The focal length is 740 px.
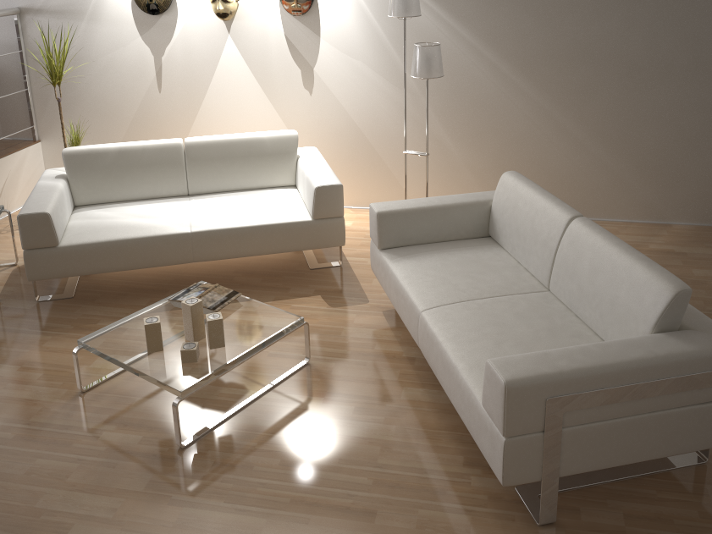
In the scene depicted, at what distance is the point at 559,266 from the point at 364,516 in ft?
4.35

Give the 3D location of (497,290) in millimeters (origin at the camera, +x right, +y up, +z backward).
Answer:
(632, -102, -3356)

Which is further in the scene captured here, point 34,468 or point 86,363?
point 86,363

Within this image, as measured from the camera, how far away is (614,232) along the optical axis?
4.99 metres

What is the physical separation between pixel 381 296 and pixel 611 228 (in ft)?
6.05

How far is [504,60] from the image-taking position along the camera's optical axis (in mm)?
4876

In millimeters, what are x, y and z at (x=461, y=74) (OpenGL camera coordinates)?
(728, 1321, -4971)

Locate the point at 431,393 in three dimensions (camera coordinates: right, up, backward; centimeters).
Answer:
(33, -55, -336)

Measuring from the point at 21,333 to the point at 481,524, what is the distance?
8.45ft

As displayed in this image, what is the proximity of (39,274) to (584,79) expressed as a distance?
3.57 metres

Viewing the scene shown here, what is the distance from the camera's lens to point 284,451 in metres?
3.03

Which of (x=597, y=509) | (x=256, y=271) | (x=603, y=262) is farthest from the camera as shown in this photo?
(x=256, y=271)

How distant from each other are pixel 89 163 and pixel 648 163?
3644mm

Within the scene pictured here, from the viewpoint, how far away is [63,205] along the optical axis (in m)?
4.27

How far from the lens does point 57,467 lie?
2.98 metres

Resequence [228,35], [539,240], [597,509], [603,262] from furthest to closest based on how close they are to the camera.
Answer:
[228,35]
[539,240]
[603,262]
[597,509]

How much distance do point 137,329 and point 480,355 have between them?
1563mm

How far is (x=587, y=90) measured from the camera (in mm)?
4847

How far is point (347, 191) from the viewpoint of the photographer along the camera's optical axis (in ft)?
18.1

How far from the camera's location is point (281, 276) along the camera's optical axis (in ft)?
14.8

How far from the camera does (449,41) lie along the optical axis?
4896 mm

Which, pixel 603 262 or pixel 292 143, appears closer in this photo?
pixel 603 262

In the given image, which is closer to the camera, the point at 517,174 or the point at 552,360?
the point at 552,360
